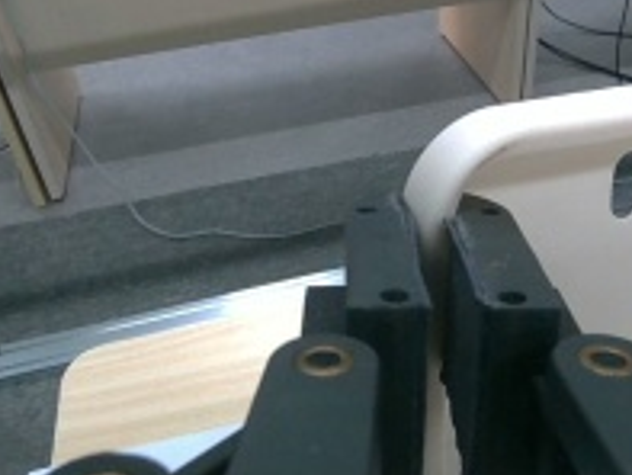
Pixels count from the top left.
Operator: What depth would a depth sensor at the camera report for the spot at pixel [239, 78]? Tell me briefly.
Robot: Around 2.15 meters.
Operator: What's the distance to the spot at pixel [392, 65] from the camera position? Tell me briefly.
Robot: 2.12 meters, roughly.
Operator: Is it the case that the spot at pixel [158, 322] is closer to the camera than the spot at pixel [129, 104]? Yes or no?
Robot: Yes.
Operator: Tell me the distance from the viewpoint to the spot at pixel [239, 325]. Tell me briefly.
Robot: Estimated at 0.45 meters.
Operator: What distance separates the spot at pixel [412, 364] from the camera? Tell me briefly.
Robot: Close to 0.08 meters.
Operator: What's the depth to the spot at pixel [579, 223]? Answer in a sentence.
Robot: It's about 0.14 meters away.
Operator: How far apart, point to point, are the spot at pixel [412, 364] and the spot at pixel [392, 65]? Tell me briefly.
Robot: Close to 2.12 meters.
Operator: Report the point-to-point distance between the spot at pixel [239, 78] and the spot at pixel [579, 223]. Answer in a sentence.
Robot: I get 2.09 meters.
